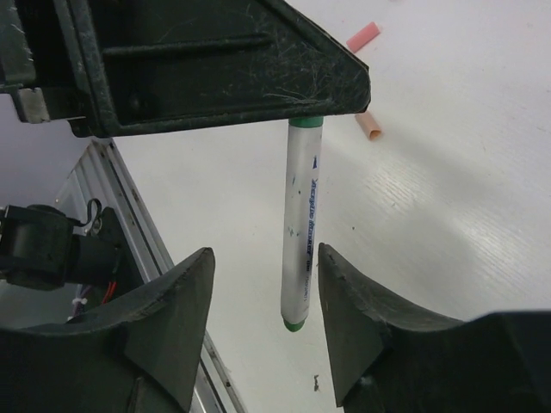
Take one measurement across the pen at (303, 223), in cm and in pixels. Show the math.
True span ~ 1.2 cm
Endpoints: (284, 222), (314, 224)
Span in pixels = sqrt((314 - 284)**2 + (224 - 222)**2) = 30 px
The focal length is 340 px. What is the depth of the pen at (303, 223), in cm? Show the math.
Depth = focal length * true span / span in pixels = 340 * 1.2 / 30 = 13.6 cm
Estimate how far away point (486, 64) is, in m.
0.252
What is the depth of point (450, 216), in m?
0.236
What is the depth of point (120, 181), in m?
0.526
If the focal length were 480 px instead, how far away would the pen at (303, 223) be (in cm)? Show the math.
Depth = focal length * true span / span in pixels = 480 * 1.2 / 30 = 19.2 cm
